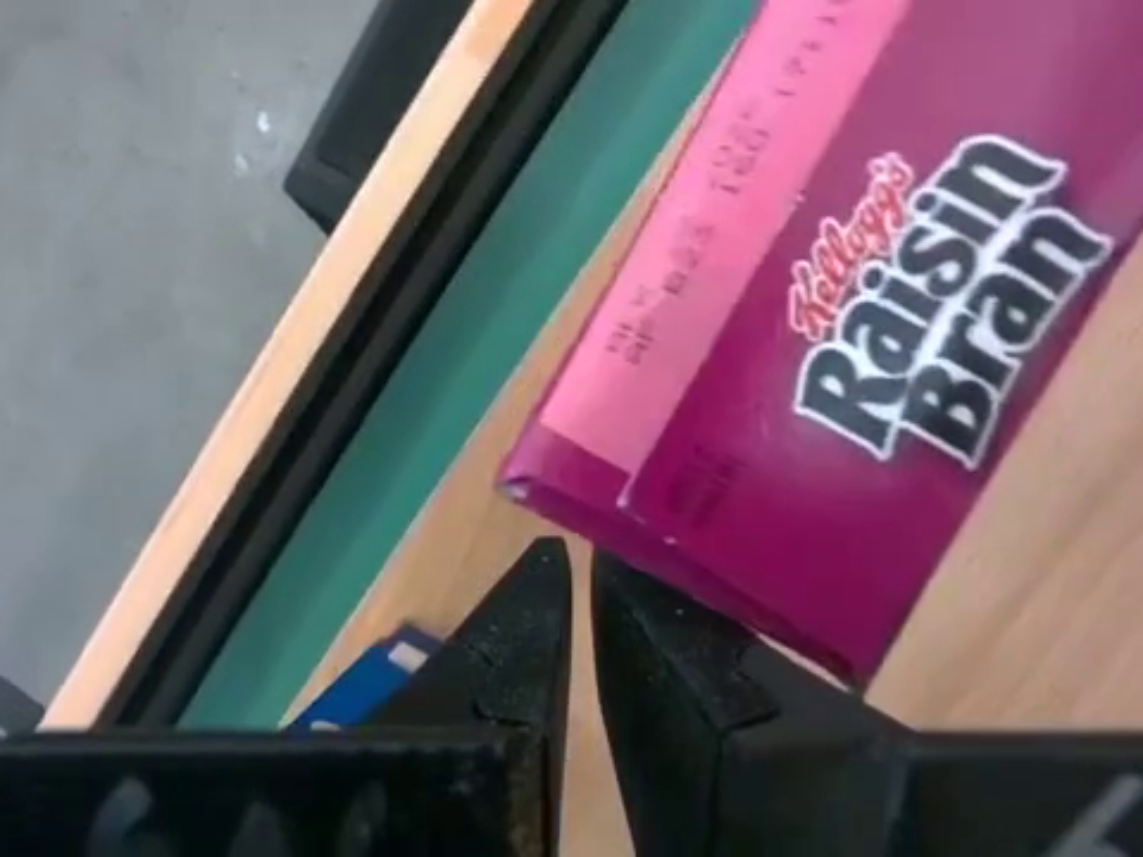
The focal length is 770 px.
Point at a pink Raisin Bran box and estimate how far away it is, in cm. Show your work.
Pixel: (1039, 103)
Edges: (796, 206), (1056, 366)
Size in pixels = √((1056 - 796)² + (366 - 206)²) = 305 px
Physical size ≈ 2.6 cm
Depth = focal length × physical size / size in pixels = 770 × 2.6 / 305 = 6.6 cm
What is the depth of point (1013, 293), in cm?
6.6
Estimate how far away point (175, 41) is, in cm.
109.3
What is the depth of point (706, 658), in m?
0.07
